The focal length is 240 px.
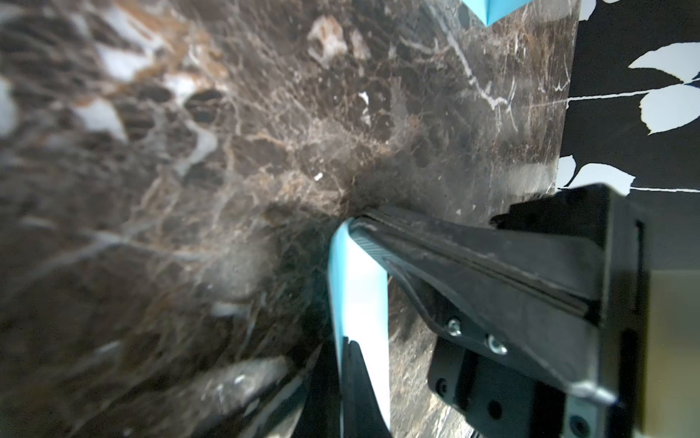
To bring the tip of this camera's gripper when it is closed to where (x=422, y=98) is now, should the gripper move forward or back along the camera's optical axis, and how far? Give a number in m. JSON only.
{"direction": "forward", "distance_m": 0.026}

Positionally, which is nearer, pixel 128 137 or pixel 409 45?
pixel 128 137

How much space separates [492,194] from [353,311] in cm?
18.6

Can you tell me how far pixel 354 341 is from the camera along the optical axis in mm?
91

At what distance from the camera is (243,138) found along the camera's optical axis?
0.211 feet

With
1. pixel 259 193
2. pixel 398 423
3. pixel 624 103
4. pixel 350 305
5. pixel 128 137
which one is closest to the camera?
pixel 128 137

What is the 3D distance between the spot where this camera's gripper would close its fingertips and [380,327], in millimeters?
25

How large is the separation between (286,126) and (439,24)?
106 mm

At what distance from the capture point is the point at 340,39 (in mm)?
83

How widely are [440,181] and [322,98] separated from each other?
0.311ft

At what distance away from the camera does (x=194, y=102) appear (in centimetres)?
5.6

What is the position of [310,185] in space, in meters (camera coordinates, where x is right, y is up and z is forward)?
(-0.011, 0.008, 0.081)

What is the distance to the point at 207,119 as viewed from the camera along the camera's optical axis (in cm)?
5.8

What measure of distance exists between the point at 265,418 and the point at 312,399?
0.028 metres

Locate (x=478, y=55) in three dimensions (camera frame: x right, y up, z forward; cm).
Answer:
(9.0, 9.7, 16.3)

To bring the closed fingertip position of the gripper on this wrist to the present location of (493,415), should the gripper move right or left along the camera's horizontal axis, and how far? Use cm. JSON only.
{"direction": "right", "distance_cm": 5.6}

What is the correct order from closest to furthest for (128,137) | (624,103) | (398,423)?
1. (128,137)
2. (398,423)
3. (624,103)

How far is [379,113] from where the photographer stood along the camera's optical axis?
101 mm

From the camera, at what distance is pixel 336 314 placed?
0.294 feet

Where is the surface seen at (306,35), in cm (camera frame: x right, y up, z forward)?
(-1.1, 5.0, 7.3)

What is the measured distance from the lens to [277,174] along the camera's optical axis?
0.072 meters

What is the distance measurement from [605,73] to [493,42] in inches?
21.58

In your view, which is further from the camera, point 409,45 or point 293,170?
point 409,45

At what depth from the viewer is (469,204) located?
18.5 cm

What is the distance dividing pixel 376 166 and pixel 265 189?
0.165ft

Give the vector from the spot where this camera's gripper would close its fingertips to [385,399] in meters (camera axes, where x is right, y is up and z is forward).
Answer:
(0.020, -0.037, 0.026)

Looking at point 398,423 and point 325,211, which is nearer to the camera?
point 325,211
